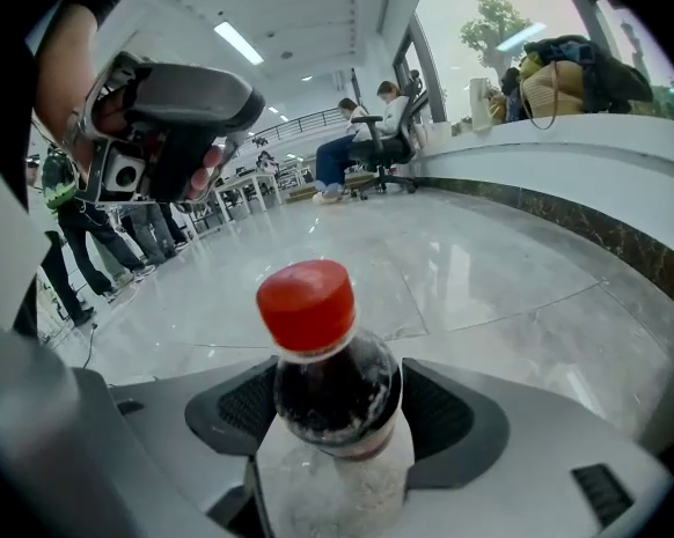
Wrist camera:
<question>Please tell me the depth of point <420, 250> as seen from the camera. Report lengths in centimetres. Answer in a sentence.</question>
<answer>The z-distance from the camera to point <420, 250> is 41.0 cm.</answer>
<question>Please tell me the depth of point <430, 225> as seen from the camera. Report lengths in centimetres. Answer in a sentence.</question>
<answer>The z-distance from the camera to point <430, 225> is 56.8 cm.</answer>
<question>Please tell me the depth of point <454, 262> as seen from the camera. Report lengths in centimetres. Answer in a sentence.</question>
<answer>The z-distance from the camera to point <454, 262> is 33.3 cm.</answer>
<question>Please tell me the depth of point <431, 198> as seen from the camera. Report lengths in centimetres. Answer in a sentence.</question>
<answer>The z-distance from the camera to point <431, 198> is 101.8 cm.</answer>
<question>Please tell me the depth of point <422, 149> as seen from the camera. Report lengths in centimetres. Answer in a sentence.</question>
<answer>The z-distance from the camera to point <422, 149> is 141.5 cm.</answer>
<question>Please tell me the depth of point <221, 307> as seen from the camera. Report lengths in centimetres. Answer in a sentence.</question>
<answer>The z-distance from the camera to point <221, 307> is 36.4 cm.</answer>
